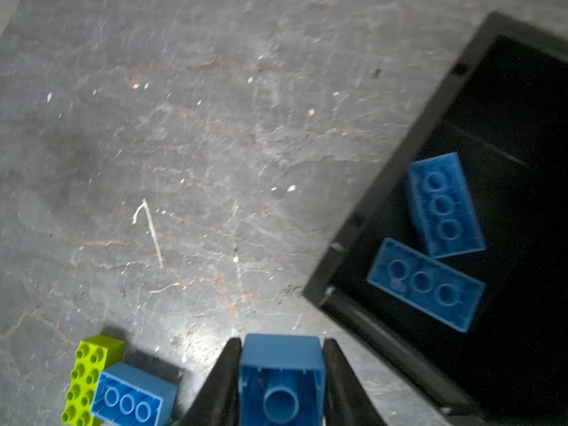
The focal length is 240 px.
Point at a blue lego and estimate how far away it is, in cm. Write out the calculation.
Location: (280, 383)
Edges: (238, 379), (325, 379)
Size in the image = 325 - 238 = 87 px
True size: about 2.7 cm
Depth = focal length * true size / size in the image = 240 * 2.7 / 87 = 7.4 cm
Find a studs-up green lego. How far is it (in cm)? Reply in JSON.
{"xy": [98, 352], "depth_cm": 20.9}
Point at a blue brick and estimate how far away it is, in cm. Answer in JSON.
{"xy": [439, 200], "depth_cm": 16.4}
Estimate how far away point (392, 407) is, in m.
0.17
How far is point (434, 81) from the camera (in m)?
0.20
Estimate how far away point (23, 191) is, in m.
0.28
